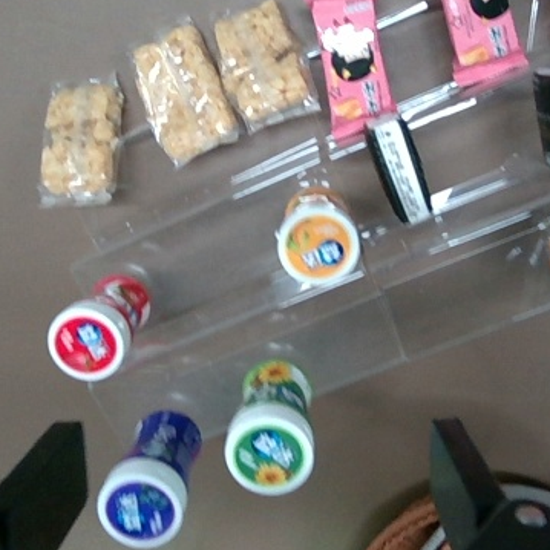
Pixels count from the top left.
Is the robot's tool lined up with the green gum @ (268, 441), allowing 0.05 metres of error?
no
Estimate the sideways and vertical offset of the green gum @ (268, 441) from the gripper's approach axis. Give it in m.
left: 0.011 metres / down: 0.106 metres
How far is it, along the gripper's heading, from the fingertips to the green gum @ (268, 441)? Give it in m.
0.193 metres
